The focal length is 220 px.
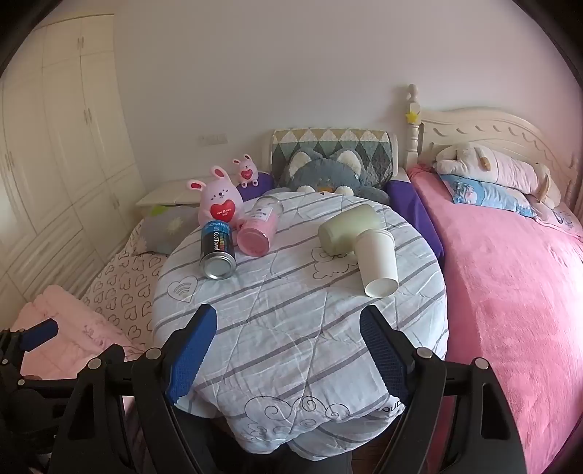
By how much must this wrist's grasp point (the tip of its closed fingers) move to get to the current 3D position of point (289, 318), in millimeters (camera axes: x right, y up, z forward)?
(2, -62, 187)

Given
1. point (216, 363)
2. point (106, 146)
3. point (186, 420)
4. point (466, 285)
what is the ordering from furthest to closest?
point (106, 146) → point (466, 285) → point (186, 420) → point (216, 363)

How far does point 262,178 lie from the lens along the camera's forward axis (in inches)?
45.32

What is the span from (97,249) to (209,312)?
2.049 m

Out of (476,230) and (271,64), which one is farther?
(271,64)

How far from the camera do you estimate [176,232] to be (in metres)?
1.162

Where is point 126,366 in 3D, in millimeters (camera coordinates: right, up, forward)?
(-67, -49, 67)

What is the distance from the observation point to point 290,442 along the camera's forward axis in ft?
0.970

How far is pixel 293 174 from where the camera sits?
1.098 metres

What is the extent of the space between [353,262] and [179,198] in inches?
53.61

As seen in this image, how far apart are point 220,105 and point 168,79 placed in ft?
1.822

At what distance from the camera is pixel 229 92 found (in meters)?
1.171

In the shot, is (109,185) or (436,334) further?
(109,185)

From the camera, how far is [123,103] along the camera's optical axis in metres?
1.293

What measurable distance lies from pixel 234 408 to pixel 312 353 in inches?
4.99

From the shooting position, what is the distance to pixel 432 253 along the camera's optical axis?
15.60 inches

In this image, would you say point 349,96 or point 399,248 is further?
point 349,96

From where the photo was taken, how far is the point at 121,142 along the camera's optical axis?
1.458 meters

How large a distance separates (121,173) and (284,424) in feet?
7.238

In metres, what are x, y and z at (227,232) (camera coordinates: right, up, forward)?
(-0.116, 0.034, 0.427)

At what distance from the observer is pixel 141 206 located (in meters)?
1.482

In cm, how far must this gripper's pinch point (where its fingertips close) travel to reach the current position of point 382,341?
5.8

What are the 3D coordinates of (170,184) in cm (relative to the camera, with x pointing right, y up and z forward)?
(-99.3, 56.2, 168.0)

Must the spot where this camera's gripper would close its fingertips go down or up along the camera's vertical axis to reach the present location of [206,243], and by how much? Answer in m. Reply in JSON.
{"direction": "up", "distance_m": 0.048}

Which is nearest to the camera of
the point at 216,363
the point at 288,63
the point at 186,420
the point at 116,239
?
the point at 216,363

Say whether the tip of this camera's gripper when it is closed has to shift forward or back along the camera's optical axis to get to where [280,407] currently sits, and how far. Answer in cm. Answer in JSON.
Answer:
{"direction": "forward", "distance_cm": 9.0}

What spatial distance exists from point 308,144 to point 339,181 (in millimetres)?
293
